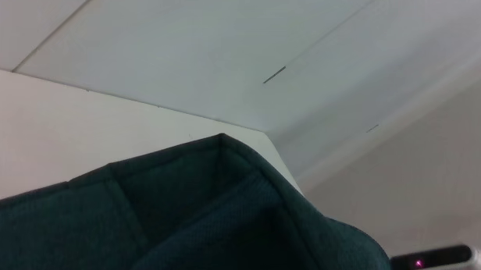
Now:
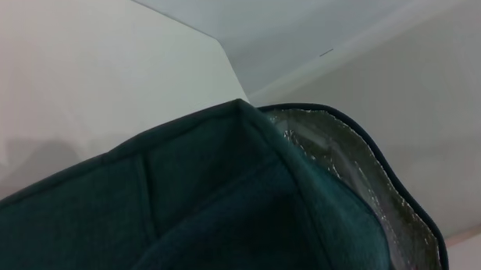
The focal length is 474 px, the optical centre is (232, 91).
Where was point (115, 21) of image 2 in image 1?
[175, 134]
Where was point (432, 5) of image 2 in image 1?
[471, 73]
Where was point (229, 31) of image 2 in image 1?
[273, 123]
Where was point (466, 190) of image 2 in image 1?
out of view
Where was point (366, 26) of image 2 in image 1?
[407, 100]
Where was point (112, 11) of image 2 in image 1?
[172, 126]
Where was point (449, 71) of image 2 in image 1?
out of view
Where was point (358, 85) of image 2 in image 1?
[410, 155]
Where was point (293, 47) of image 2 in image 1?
[338, 127]
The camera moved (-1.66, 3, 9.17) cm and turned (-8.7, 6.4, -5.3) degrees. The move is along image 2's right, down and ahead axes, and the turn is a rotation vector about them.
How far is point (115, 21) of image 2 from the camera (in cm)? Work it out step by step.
Match in image 1: (175, 134)
Lens distortion: small
Without the rotation = (175, 134) rotated by (8.7, -6.4, 5.3) degrees = (120, 54)
Parallax in y = 54 - 21 = 33 px
Pixels from centre = 54 - 91 = -37 px
Depth = (focal length × move down - pixels from centre × move ahead) / parallax = (474 × 3 - (-37) × 9.17) / 33 = (1422 - (-339.29)) / 33 = 1761.29 / 33 = 53.4 cm
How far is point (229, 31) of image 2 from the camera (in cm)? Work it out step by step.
Match in image 1: (273, 123)
Lens distortion: small
Without the rotation = (273, 123) rotated by (8.7, -6.4, 5.3) degrees = (220, 52)
Parallax in y = 52 - 31 = 21 px
Pixels from centre = 52 - 91 = -39 px
Depth = (focal length × move down - pixels from centre × move ahead) / parallax = (474 × 3 - (-39) × 9.17) / 21 = (1422 - (-357.63)) / 21 = 1779.63 / 21 = 84.7 cm
